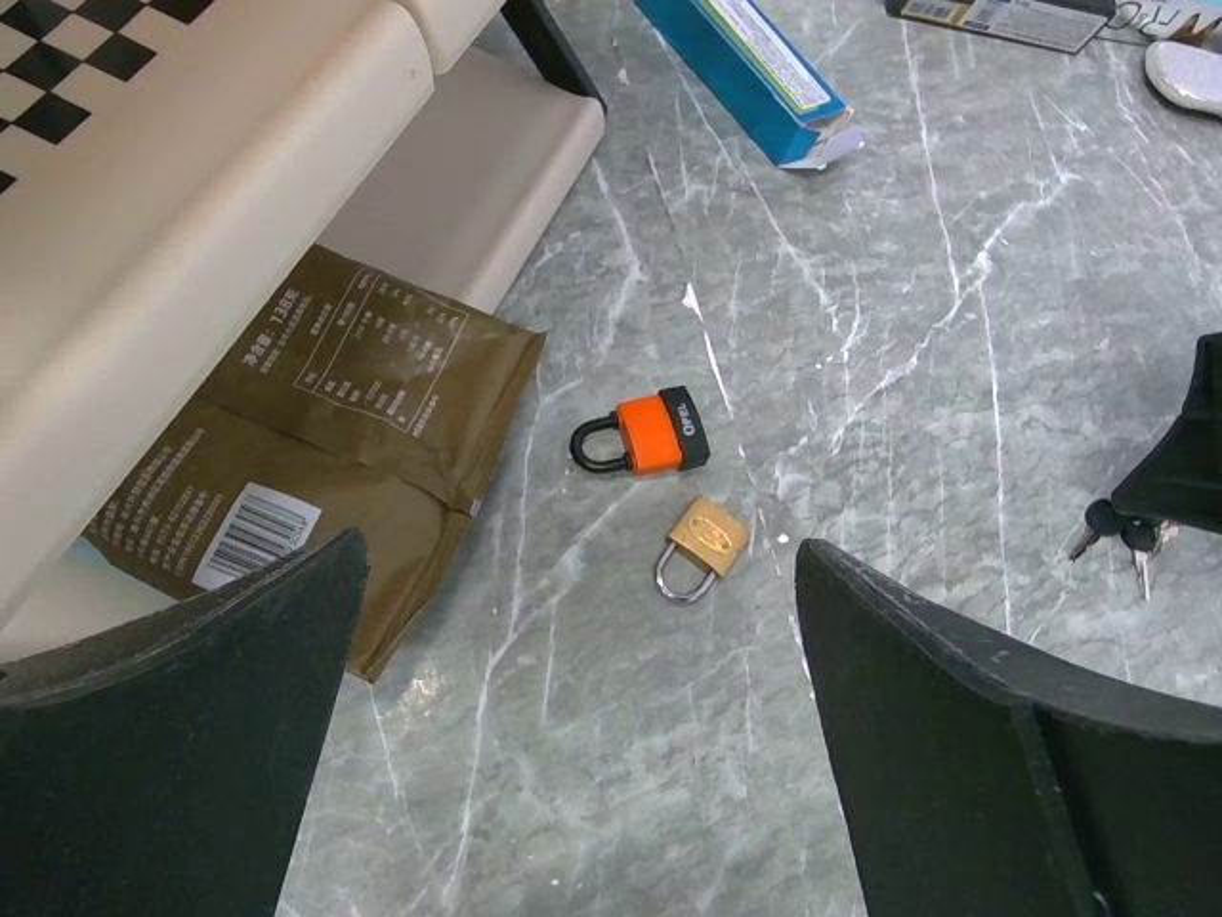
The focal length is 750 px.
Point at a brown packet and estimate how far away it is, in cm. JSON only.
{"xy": [358, 409], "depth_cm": 35.4}
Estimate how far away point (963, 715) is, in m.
0.079
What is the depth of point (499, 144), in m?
0.460
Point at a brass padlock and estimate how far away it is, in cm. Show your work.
Location: (711, 535)
Opposite edges: (668, 598), (726, 510)
Apparent size = √((726 − 668)² + (598 − 510)²) = 105 px
True size ≈ 5.7 cm
Depth = focal length × true size / apparent size = 750 × 5.7 / 105 = 40.7 cm
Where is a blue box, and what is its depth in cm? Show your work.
Location: (757, 75)
Opposite edges: (719, 98), (785, 40)
Apparent size = √((785 − 719)² + (98 − 40)²) = 88 px
True size ≈ 5.9 cm
Depth = focal length × true size / apparent size = 750 × 5.9 / 88 = 50.3 cm
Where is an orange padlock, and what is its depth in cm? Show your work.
Location: (659, 428)
Opposite edges: (576, 460), (702, 422)
Apparent size = √((702 − 576)² + (460 − 422)²) = 132 px
True size ≈ 7.2 cm
Depth = focal length × true size / apparent size = 750 × 7.2 / 132 = 40.9 cm
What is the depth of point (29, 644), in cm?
30.3
